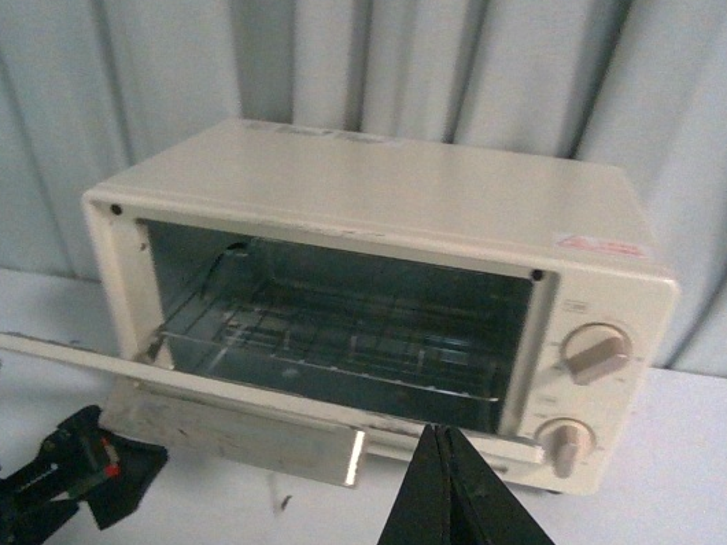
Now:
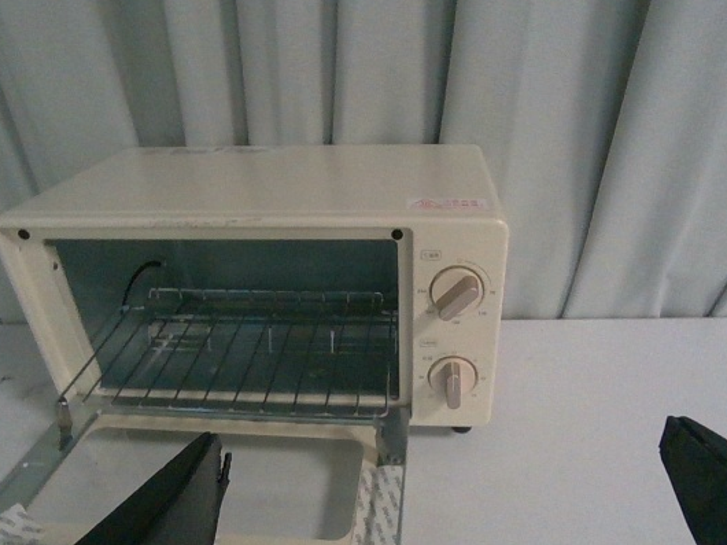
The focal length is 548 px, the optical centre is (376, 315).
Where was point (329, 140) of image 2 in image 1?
[452, 137]
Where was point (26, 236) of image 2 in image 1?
[118, 212]
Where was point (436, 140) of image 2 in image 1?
[574, 154]
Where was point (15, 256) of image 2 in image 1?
[104, 228]
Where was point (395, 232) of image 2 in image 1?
[536, 272]
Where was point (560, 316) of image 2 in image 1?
[669, 365]
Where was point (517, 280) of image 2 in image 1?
hidden
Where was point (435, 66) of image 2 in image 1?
[589, 70]
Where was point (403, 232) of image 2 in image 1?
[547, 275]
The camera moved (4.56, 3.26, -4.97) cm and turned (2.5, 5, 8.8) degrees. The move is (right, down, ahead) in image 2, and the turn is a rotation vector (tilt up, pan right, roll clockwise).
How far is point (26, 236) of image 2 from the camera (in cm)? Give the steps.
Match in image 1: (118, 212)
Lens distortion: small
With the camera's turn undone = (118, 212) rotated by (-2.5, -5, -8.8) degrees = (47, 278)
Parallax in y = 278 - 236 = 42 px
Pixels from centre = 278 - 315 = -37 px
Depth = (focal length * move down - pixels from centre * move ahead) / parallax = (548 * 3.26 - (-37) * (-4.97)) / 42 = (1786.48 - 183.89) / 42 = 1602.59 / 42 = 38.2 cm
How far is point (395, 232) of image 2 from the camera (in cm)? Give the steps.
Match in image 1: (536, 272)
Lens distortion: small
With the camera's turn undone = (536, 272) rotated by (-2.5, -5, -8.8) degrees = (479, 277)
Parallax in x = 479 - 395 = 84 px
Pixels from centre = 479 - 376 = 103 px
Depth = (focal length * move right - pixels from centre * move ahead) / parallax = (548 * 4.56 - 103 * (-4.97)) / 84 = (2498.88 - (-511.91)) / 84 = 3010.79 / 84 = 35.8 cm
